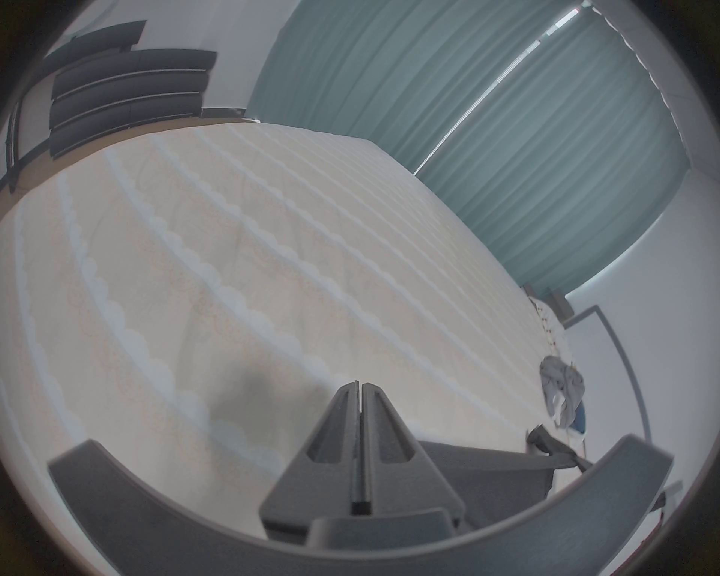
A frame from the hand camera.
distance camera the surface at (488,342)
Report lengths in inches. Digits only.
13.6
distance camera the surface at (394,223)
Report lengths in inches. Digits only.
15.7
distance camera the surface at (509,186)
Report lengths in inches. Digits only.
40.8
distance camera the surface at (385,285)
Report lengths in inches. Digits only.
10.2
distance camera the surface at (512,435)
Report lengths in inches. Digits only.
9.1
distance camera the surface at (417,331)
Report lengths in inches. Digits only.
9.6
Give the depth of the surface at (360,282) relative to the camera. Report lengths in inches. Digits only.
9.3
